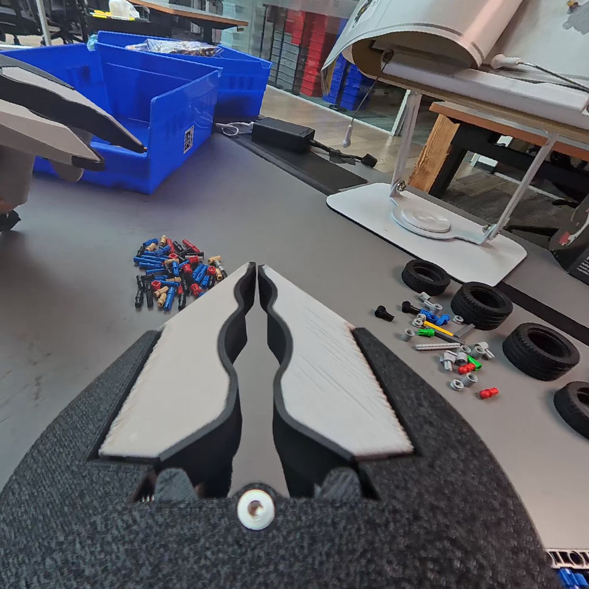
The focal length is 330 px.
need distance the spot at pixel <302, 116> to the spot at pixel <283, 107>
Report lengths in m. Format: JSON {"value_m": 0.41}
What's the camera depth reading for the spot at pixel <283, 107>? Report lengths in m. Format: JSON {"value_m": 4.14}
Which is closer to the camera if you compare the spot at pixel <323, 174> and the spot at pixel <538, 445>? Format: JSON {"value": "spot at pixel <538, 445>"}
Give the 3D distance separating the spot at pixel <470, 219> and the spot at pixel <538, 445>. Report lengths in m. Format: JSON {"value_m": 0.36}
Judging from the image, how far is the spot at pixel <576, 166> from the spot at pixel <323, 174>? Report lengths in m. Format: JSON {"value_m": 1.42}
